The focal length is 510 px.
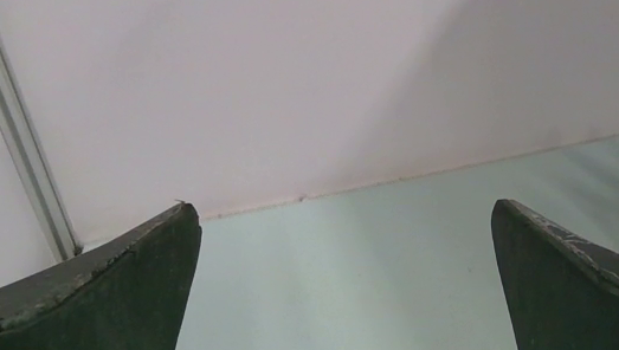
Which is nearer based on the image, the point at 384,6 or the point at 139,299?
the point at 139,299

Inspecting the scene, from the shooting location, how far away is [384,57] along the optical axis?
0.792 meters

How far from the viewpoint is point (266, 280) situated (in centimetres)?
69.7

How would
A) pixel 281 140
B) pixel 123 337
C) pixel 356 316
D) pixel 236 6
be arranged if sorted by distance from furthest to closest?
pixel 281 140 → pixel 236 6 → pixel 356 316 → pixel 123 337

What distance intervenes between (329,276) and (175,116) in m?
0.329

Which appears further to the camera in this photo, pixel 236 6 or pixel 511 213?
pixel 236 6

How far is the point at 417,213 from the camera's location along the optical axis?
2.585 feet

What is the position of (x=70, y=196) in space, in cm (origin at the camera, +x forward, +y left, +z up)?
(80.0, 36.0, -3.2)

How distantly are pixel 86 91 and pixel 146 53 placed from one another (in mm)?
99

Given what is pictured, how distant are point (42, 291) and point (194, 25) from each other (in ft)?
2.234

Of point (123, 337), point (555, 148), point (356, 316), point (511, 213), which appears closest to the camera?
point (123, 337)

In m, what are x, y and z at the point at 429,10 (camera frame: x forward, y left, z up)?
(0.769, -0.187, 0.258)

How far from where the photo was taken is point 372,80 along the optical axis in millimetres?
806

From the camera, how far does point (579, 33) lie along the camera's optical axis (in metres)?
0.839

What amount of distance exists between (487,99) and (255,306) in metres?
0.521

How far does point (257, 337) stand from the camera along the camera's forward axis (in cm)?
61.1

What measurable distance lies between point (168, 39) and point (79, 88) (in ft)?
0.464

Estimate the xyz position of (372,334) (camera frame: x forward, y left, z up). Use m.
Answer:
(0.592, -0.073, -0.183)

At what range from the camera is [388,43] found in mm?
782

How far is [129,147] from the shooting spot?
0.782 m

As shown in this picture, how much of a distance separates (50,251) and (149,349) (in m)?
0.764

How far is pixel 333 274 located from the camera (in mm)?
689

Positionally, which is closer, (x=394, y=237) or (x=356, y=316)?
(x=356, y=316)
